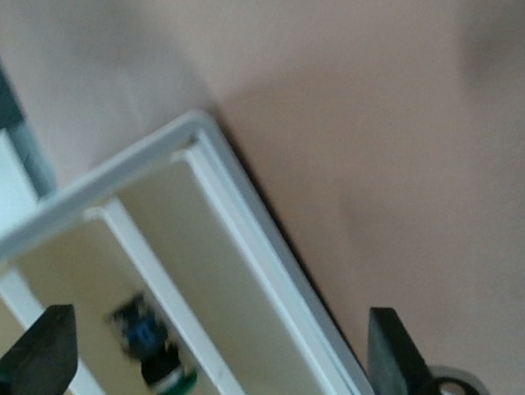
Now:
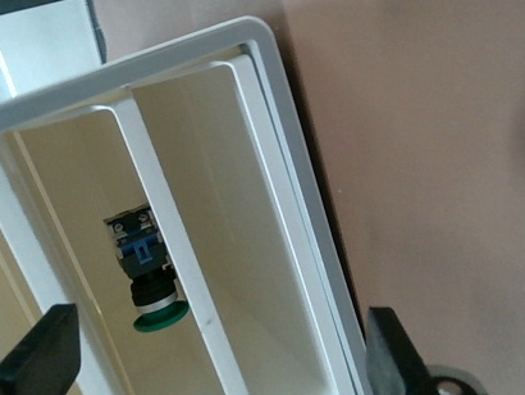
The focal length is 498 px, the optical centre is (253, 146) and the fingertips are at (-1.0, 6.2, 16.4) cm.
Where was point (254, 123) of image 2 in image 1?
[217, 197]
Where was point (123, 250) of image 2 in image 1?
[129, 338]
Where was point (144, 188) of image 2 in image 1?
[141, 272]
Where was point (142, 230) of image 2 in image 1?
[141, 316]
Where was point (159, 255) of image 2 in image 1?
[160, 334]
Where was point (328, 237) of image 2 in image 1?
[302, 276]
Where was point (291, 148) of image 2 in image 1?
[252, 210]
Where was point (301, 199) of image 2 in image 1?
[271, 248]
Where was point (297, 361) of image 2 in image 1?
out of view
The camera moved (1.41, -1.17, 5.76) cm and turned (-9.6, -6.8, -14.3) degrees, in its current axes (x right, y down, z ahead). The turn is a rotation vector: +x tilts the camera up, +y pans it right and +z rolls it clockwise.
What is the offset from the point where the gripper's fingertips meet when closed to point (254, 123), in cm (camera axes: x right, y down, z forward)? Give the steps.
In image 1: (217, 197)
Lens distortion: small
Without the rotation = (217, 197) rotated by (9.6, 6.8, 14.3) degrees = (275, 111)
Parallax in x = 275 − 254 = 21 px
Pixels from centre = 275 − 253 = 22 px
Depth = (focal length × move right − pixels from centre × move ahead) / parallax = (498 × 1.41 − 22 × 5.76) / 21 = (702.18 − 126.72) / 21 = 575.46 / 21 = 27.4 cm
Right of the camera = (x − centre x) × depth / focal length = (254 − 253) × 27.4 / 498 = 0.1 cm
Down from the camera = (y − centre y) × depth / focal length = (123 − 146) × 27.4 / 498 = -1.3 cm
From the fingertips = (right, down, depth) − fingertips = (0.1, -1.3, 27.4) − (-1.0, 6.2, 16.4) = (1.1, -7.5, 11.0) cm
Would the fingertips close on that exact spot? no
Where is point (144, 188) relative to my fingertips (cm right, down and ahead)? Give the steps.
In image 1: (141, 272)
Lens distortion: small
Without the rotation = (141, 272) rotated by (9.6, 6.8, 14.3) degrees = (187, 162)
Parallax in x = 187 − 144 = 43 px
Pixels from centre = 187 − 253 = -66 px
Depth = (focal length × move right − pixels from centre × move ahead) / parallax = (498 × 1.41 − (-66) × 5.76) / 43 = (702.18 − (-380.16)) / 43 = 1082.34 / 43 = 25.2 cm
Right of the camera = (x − centre x) × depth / focal length = (144 − 253) × 25.2 / 498 = -5.5 cm
Down from the camera = (y − centre y) × depth / focal length = (188 − 146) × 25.2 / 498 = 2.1 cm
From the fingertips = (right, down, depth) − fingertips = (-5.5, 2.1, 25.2) − (-1.0, 6.2, 16.4) = (-4.5, -4.1, 8.8) cm
Would the fingertips close on that exact spot? no
